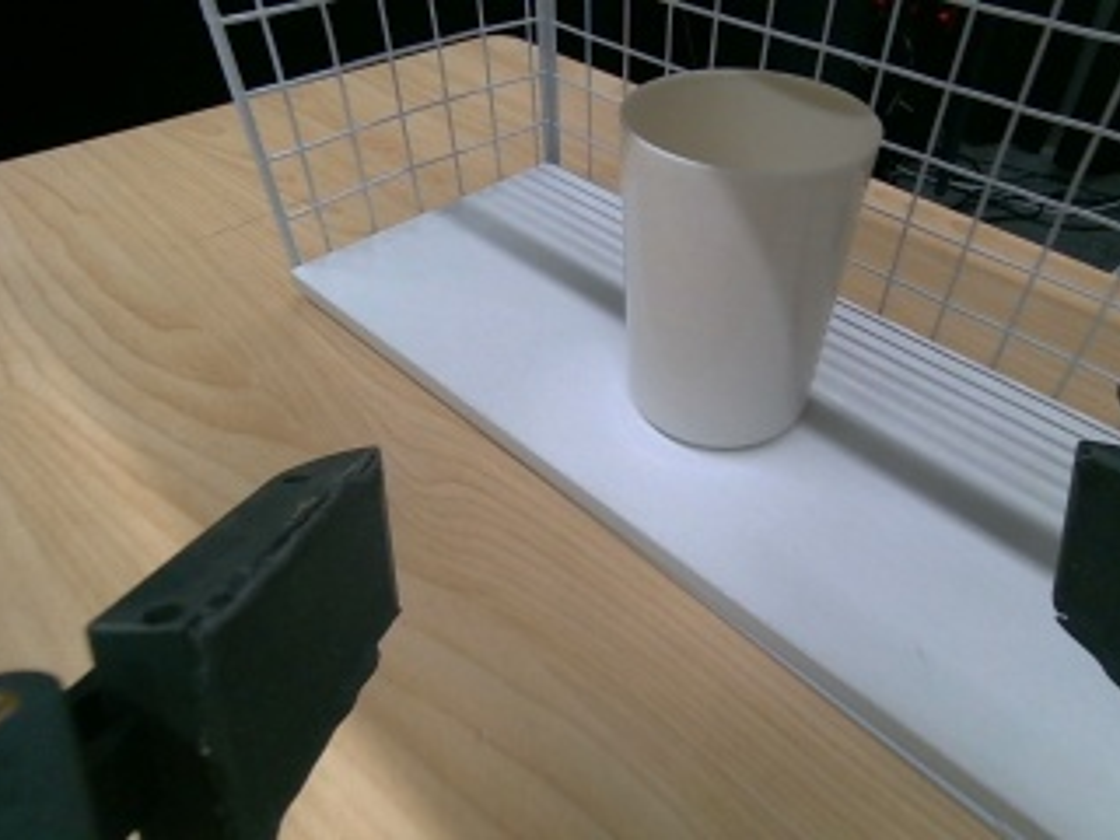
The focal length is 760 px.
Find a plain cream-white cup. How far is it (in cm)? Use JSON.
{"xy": [740, 264], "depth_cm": 20.5}
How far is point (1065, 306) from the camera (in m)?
0.361
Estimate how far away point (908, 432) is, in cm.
27.2
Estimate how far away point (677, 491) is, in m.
0.248
